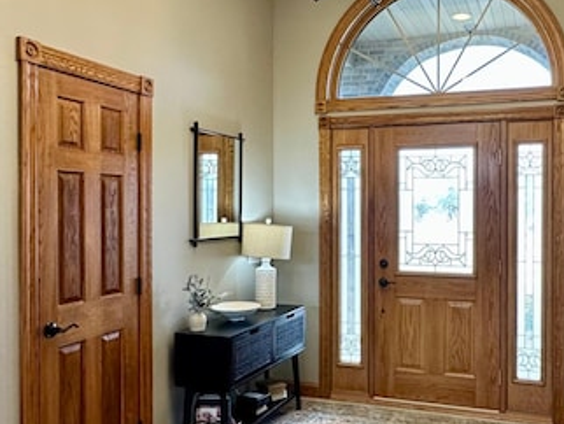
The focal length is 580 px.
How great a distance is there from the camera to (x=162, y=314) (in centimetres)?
350

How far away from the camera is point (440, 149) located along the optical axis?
4.17m

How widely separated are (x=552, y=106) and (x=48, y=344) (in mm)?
3352

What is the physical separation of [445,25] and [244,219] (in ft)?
6.84

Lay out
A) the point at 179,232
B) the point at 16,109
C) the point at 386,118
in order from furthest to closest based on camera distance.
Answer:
1. the point at 386,118
2. the point at 179,232
3. the point at 16,109

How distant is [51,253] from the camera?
9.15ft

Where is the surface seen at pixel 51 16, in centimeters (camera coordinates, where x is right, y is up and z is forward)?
(-102, 88, 279)

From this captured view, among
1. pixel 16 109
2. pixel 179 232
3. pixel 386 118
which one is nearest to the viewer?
pixel 16 109

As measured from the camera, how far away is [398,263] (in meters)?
4.32

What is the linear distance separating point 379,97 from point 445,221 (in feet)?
3.53

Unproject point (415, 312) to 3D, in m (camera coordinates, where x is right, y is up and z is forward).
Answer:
(1.02, -0.76, 4.27)

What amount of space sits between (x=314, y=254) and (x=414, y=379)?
3.99ft

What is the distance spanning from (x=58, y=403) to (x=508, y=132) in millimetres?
3186

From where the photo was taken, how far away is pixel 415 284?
4261 millimetres

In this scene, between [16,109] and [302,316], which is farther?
[302,316]

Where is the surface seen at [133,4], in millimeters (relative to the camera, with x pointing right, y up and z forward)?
(-780, 1124, 3277)

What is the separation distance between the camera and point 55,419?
111 inches

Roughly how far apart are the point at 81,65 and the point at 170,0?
902 mm

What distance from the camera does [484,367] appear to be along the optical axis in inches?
159

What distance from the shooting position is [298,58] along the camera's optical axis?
15.3 feet

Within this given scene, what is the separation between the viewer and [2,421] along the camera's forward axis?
2580 millimetres

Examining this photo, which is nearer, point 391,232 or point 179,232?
point 179,232

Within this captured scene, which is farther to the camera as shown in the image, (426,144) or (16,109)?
(426,144)
